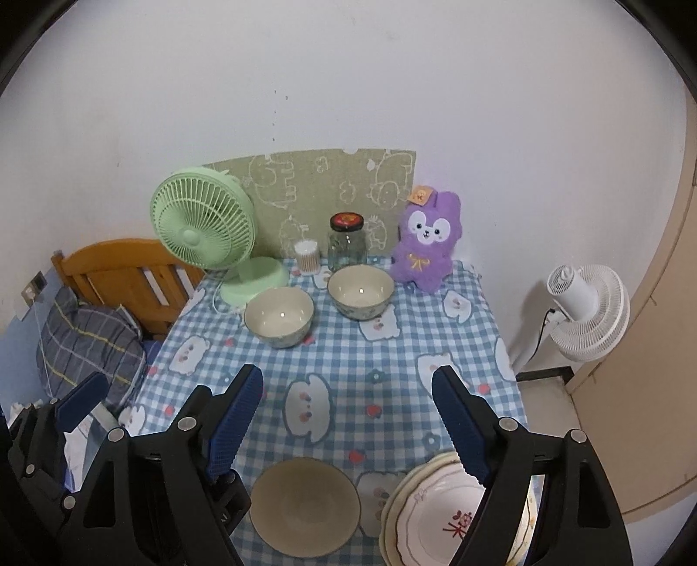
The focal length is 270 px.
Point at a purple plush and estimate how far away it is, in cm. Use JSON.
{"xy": [429, 228], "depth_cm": 51.9}
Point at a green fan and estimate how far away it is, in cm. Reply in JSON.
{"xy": [201, 213], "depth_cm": 36.1}
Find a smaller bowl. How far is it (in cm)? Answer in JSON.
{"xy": [279, 315], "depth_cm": 49.6}
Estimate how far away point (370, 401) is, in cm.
39.8
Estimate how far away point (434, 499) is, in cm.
25.0
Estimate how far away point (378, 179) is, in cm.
54.0
